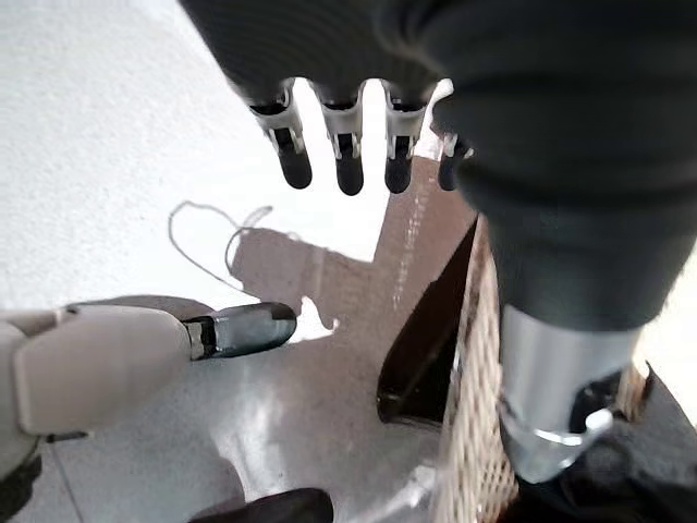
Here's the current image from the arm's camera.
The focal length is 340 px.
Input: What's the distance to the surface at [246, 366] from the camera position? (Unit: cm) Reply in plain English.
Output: It's about 50.4cm away.
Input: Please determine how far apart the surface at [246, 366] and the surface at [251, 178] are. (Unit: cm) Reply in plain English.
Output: Roughly 28.8cm.
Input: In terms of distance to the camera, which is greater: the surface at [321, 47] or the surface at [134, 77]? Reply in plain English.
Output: Looks like the surface at [134, 77].
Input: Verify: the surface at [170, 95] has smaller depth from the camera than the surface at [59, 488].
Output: no
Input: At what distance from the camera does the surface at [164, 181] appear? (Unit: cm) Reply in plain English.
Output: It's about 50.3cm away.
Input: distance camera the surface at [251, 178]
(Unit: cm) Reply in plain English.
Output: Close to 53.2cm.
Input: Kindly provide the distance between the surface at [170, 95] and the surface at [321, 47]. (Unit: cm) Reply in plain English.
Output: Looks like 57.3cm.
